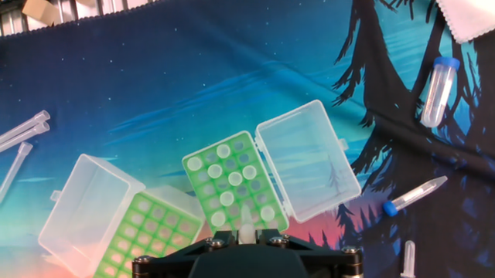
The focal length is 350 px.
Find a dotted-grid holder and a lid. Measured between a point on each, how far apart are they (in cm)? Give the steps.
Dotted-grid holder: at (226, 171), depth ~ 40.3 cm
Lid: at (296, 140), depth ~ 54.0 cm
Gap across the image ~ 10.6 cm
Depth gap = 54.0 - 40.3 = 13.7 cm
Total distance = sqrt(gap across the image**2 + depth gap**2) = sqrt(10.6**2 + 13.7**2) = 17.3 cm
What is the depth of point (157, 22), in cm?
54.6
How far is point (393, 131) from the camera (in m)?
0.527
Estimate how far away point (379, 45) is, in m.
0.542
